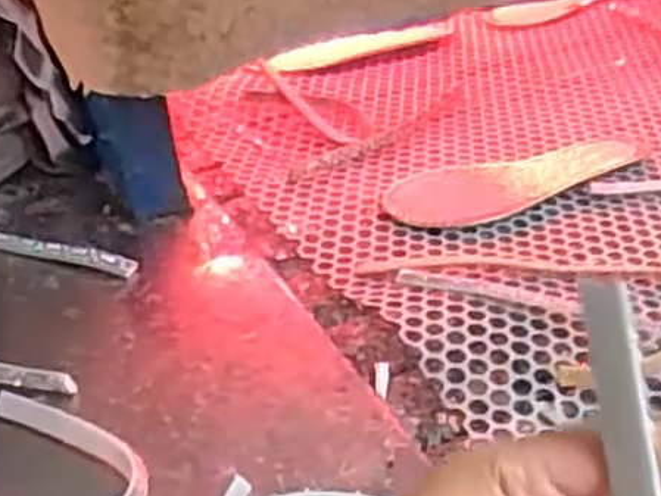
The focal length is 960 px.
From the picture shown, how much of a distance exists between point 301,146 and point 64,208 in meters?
0.215

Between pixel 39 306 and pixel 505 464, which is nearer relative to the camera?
pixel 505 464

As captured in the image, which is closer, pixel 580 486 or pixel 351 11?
pixel 580 486

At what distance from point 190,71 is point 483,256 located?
22.8 centimetres

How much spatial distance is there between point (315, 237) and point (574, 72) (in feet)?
1.319

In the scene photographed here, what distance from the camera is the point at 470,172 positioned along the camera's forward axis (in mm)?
738

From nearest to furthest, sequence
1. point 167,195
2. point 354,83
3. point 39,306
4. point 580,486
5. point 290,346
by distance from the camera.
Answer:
point 580,486 < point 290,346 < point 39,306 < point 167,195 < point 354,83

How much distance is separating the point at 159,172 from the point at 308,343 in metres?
0.202

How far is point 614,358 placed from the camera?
0.233m

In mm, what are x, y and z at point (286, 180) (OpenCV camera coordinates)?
(-35, -55, 795)

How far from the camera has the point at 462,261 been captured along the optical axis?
64.7cm

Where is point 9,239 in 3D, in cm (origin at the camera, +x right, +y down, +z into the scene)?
(-21.9, -0.6, 68.3)

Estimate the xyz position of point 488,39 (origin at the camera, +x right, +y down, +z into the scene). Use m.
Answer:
(0.169, -0.224, 1.022)

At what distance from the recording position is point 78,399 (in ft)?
1.770

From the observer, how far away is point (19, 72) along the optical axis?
2.569 ft

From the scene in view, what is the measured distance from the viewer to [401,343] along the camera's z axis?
58.8 centimetres

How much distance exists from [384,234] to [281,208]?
0.305 ft

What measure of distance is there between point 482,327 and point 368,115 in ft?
1.189

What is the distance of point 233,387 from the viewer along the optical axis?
53.8cm

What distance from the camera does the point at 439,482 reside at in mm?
238

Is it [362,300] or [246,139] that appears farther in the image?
[246,139]

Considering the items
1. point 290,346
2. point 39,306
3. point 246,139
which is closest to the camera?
point 290,346

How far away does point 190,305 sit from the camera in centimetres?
61.4
